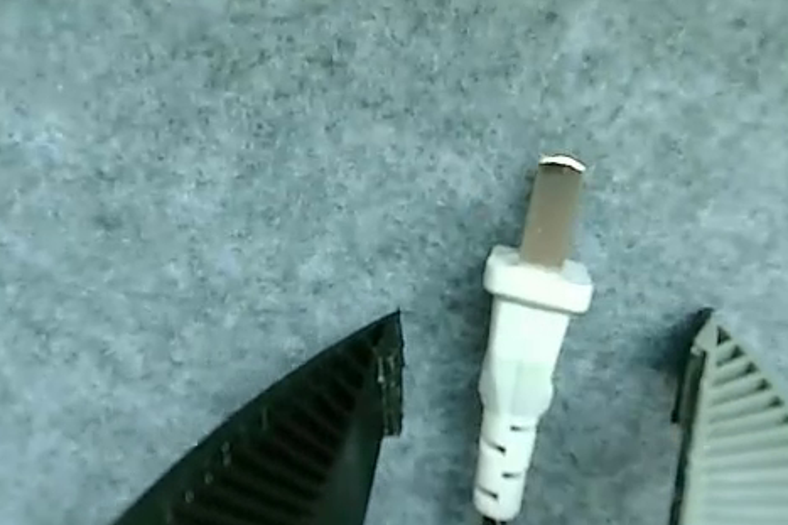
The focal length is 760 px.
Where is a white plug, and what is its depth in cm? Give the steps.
Pixel: (539, 287)
Endpoints: (529, 468), (544, 159)
Size in pixels = sqrt((544 - 529)^2 + (468 - 159)^2) = 309 px
Real size: about 4.9 cm
Depth = focal length * real size / size in pixels = 760 * 4.9 / 309 = 12.1 cm
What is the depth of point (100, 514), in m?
0.137
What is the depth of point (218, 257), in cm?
13.0
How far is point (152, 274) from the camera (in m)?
0.131
